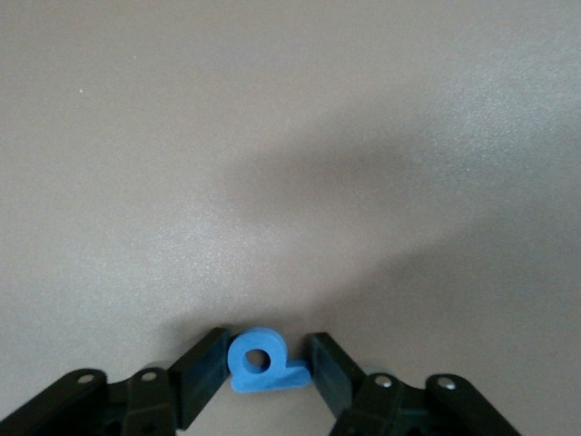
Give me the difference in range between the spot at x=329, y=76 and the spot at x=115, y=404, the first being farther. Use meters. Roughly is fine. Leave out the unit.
0.04

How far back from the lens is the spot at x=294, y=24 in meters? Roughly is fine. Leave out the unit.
0.15

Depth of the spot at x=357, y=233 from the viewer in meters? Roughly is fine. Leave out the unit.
0.15

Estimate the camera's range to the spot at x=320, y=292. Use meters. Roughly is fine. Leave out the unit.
0.15

